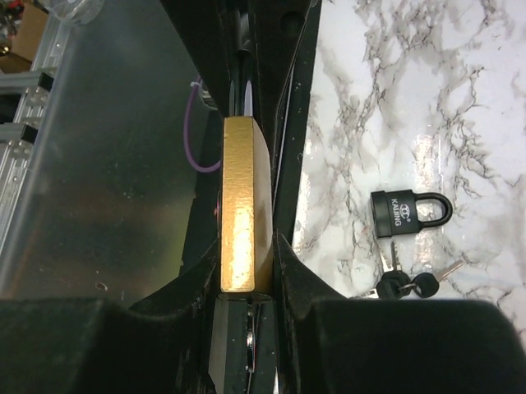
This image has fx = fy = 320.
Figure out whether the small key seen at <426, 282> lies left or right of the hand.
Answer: Relative to the gripper, the small key seen at <426, 282> is on the right.
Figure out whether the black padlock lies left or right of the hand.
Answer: Relative to the gripper, the black padlock is on the right.
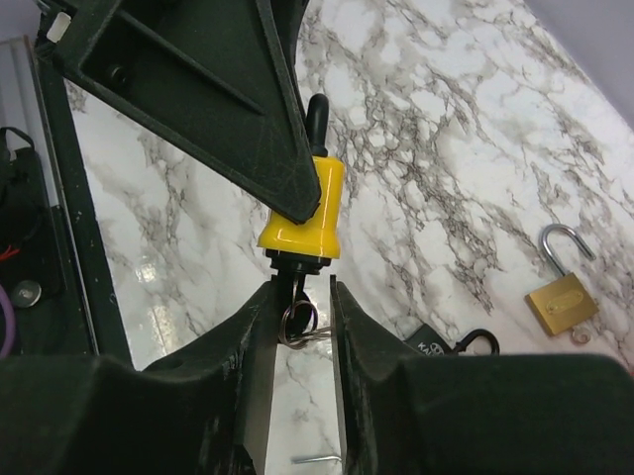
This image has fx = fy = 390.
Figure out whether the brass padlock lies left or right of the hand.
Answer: Relative to the gripper, the brass padlock is on the right.
